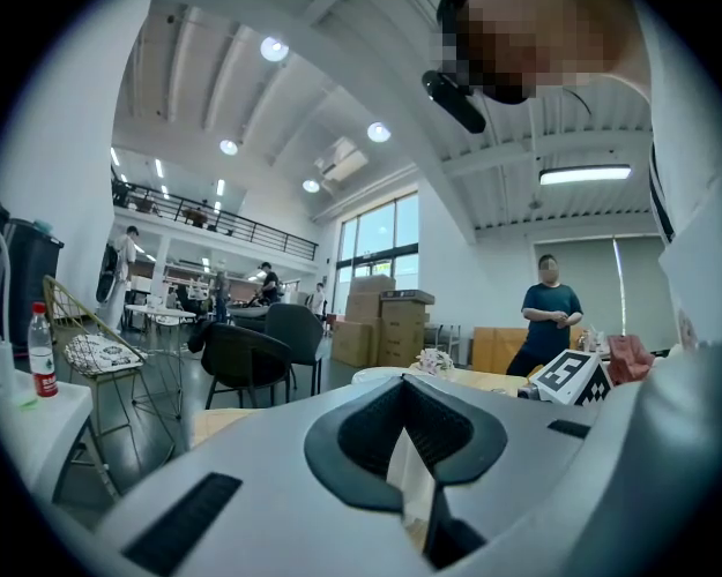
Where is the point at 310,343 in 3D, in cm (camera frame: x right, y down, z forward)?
(-35.0, 37.8, 114.9)

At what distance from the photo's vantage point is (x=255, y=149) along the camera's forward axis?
13.867 feet

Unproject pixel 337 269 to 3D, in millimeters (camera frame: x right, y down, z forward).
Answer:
(-778, -643, 5824)

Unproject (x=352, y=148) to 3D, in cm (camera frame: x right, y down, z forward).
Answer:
(-23.0, -364.2, 381.3)

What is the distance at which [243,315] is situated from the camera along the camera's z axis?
128.1 centimetres

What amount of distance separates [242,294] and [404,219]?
228.29 inches

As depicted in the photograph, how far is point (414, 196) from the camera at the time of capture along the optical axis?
176.70 inches

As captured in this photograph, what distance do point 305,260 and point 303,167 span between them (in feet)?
10.422

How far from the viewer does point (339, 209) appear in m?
5.570

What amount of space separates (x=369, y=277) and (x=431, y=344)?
1585 mm

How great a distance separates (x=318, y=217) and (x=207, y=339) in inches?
246.38

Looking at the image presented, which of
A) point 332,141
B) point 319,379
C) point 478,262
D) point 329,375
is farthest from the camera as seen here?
point 332,141

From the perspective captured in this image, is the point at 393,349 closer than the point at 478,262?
Yes

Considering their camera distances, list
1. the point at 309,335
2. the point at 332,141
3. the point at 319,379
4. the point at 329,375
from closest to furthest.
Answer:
the point at 309,335
the point at 319,379
the point at 329,375
the point at 332,141

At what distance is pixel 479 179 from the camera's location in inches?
69.24

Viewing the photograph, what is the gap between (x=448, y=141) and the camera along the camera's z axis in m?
1.372

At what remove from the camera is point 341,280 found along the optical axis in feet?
18.665

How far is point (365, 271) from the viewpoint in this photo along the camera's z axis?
5.195m

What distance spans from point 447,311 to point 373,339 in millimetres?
1677

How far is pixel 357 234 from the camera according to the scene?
563.1 centimetres

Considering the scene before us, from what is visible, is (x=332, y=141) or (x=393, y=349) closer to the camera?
(x=393, y=349)

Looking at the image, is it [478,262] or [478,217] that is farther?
[478,262]

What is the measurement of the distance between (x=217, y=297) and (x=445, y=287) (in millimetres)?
5308
